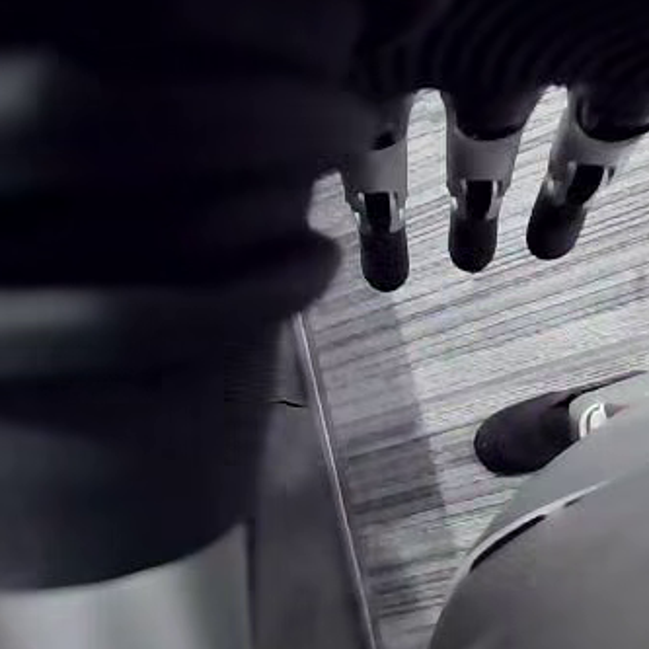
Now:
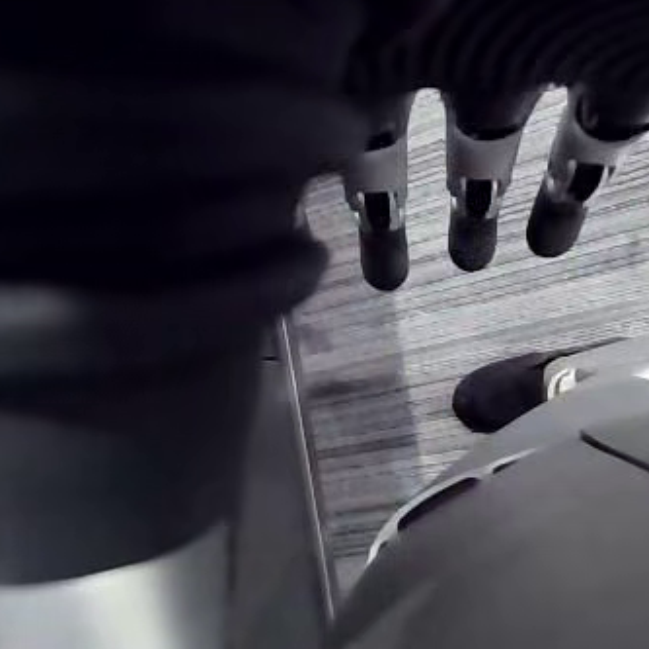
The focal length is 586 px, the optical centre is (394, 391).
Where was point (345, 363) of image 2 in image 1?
[365, 416]
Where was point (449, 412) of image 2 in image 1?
[472, 457]
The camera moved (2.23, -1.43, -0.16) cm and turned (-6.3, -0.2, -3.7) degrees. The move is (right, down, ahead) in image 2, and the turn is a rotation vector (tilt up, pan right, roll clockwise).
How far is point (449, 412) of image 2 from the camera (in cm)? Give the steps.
Match in image 1: (472, 457)
Lens distortion: small
With the camera's turn undone = (472, 457) rotated by (6.3, 0.2, 3.7) degrees = (471, 397)
Disparity in x = 471 - 449 = 22 px
Pixels from centre = 471 - 394 = 77 px
Depth = (focal length * move right - pixels from centre * move ahead) / disparity = (586 * 2.23 - 77 * (-0.16)) / 22 = (1306.78 - (-12.32)) / 22 = 1319.1 / 22 = 60.0 cm
